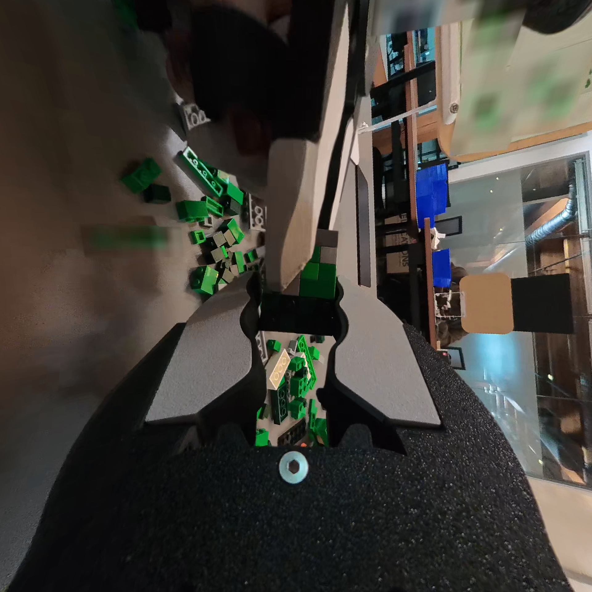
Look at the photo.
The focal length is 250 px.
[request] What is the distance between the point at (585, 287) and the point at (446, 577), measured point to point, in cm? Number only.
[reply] 433.4
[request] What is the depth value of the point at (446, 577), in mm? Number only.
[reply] 37
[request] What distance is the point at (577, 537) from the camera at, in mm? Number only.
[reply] 2728
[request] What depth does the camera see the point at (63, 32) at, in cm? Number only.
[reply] 10.3
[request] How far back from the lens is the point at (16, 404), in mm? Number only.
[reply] 87
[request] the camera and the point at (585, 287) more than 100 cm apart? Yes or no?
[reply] yes
